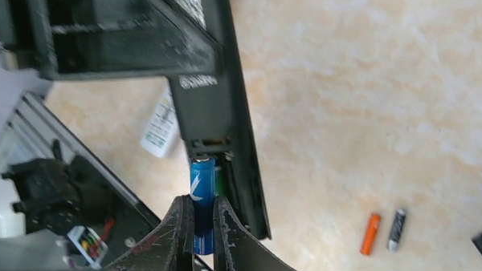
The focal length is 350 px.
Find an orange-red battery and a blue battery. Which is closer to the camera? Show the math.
Orange-red battery: pixel (374, 220), depth ≈ 35.3 cm
Blue battery: pixel (202, 169), depth ≈ 13.7 cm
Compare the depths: 13.7 < 35.3
Answer: blue battery
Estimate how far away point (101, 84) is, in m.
0.58
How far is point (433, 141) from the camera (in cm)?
34.5
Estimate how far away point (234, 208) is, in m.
0.19
